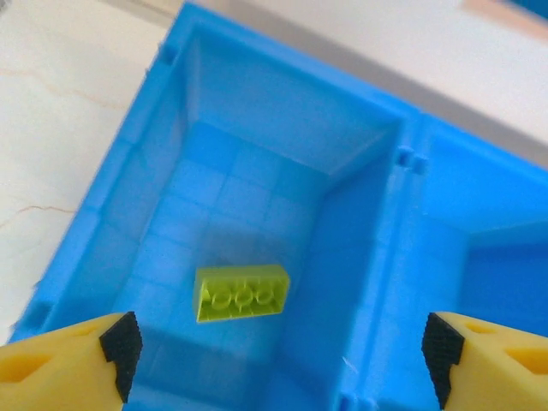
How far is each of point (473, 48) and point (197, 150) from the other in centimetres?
23.2

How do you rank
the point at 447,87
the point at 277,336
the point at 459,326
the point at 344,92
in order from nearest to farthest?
the point at 459,326, the point at 344,92, the point at 277,336, the point at 447,87

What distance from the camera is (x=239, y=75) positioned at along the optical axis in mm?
207

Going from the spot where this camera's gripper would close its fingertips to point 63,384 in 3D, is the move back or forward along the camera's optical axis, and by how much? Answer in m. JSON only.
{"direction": "back", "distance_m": 0.030}

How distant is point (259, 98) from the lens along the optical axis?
224mm

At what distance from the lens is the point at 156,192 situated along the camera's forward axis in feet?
0.778

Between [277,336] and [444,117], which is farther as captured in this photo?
[444,117]

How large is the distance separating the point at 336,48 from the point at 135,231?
22.8 centimetres

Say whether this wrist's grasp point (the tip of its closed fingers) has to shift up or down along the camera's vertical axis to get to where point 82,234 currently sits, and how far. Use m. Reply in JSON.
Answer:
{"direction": "up", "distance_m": 0.022}

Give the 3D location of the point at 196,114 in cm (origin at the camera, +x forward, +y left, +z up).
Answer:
(26.4, 6.1, 7.1)

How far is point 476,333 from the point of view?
75mm

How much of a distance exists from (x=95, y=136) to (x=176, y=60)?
126 millimetres

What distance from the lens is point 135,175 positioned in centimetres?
18.0

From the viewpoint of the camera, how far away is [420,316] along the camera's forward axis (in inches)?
11.43

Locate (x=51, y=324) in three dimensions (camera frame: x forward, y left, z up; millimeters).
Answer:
(140, 93, -50)

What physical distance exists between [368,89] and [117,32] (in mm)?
225

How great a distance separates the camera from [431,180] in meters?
0.248

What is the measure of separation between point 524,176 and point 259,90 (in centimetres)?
17.8

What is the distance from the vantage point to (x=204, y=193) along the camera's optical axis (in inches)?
10.59

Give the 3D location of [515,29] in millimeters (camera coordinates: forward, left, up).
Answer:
(237, -171, 125)

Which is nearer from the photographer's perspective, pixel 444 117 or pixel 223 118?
pixel 223 118

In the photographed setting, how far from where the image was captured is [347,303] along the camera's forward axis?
18.0 centimetres

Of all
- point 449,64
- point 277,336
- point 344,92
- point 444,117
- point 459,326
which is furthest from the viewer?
point 444,117

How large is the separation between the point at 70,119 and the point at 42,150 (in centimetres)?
3.1

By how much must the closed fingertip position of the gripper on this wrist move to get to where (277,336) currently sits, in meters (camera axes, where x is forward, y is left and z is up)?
(0.165, -0.001, -0.067)

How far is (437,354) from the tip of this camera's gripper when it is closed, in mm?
42

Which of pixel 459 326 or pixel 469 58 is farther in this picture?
pixel 469 58
